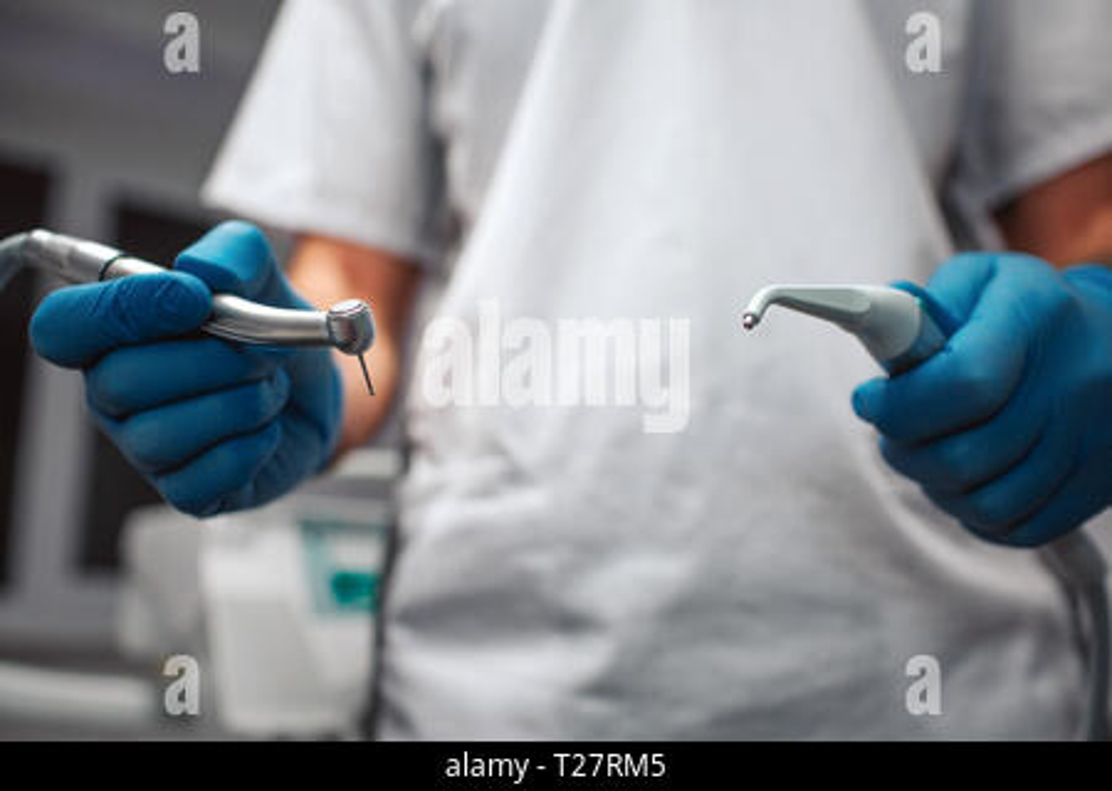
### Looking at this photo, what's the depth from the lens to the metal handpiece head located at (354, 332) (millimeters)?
435 millimeters

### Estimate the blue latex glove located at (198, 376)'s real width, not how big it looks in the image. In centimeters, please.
9.3 centimeters

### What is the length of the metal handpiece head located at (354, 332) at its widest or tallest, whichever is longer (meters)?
0.032 meters

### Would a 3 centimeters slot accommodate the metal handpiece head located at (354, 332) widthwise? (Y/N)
Y

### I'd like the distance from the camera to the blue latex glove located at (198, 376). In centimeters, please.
50.4 centimeters

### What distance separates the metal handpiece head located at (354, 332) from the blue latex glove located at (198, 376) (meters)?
0.099 meters

